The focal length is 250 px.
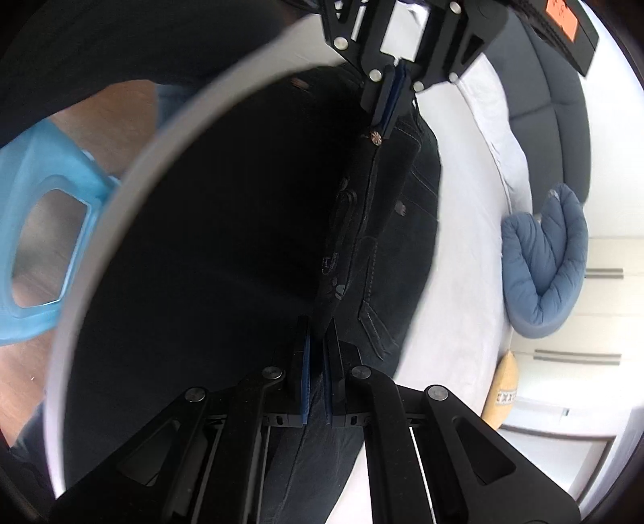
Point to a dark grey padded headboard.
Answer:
(555, 101)

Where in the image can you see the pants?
(386, 225)

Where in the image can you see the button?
[376,138]

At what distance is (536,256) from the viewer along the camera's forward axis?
567mm
